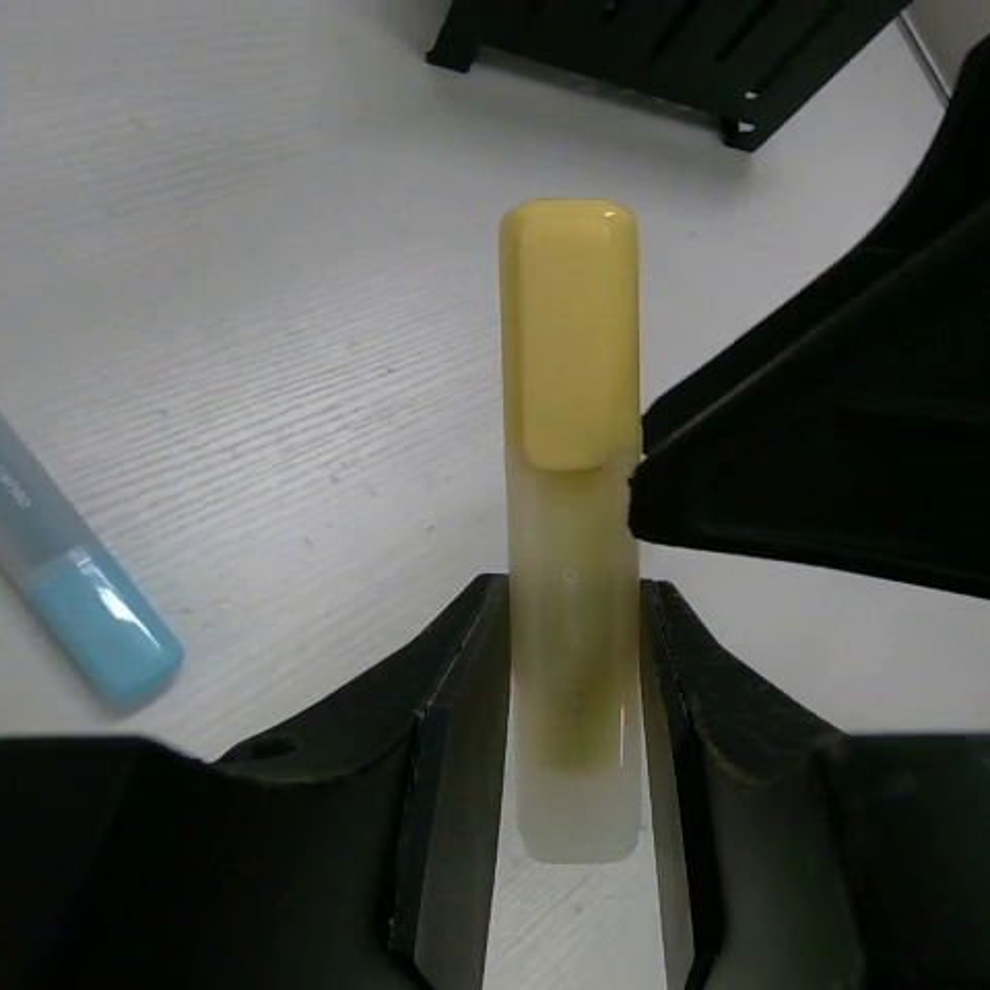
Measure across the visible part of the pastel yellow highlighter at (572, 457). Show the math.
True size ≈ 12.1 cm
Edge pixels: (567, 200), (581, 860)
Size in the image = √((581 − 567)² + (860 − 200)²) = 660 px
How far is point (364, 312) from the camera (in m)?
0.312
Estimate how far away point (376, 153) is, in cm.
33.1
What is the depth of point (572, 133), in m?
0.388
